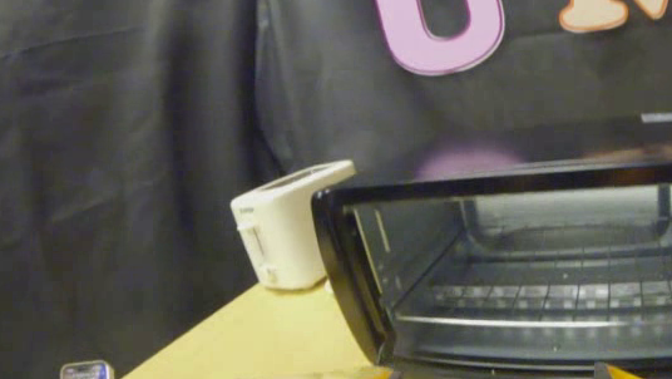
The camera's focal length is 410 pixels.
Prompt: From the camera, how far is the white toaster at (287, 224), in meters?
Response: 0.611 m

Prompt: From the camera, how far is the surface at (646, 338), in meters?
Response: 0.221 m

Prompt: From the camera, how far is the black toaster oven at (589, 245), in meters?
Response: 0.374 m

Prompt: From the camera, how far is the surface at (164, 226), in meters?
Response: 0.907 m

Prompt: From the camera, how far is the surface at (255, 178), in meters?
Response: 1.068 m

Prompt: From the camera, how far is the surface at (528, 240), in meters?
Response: 0.424 m

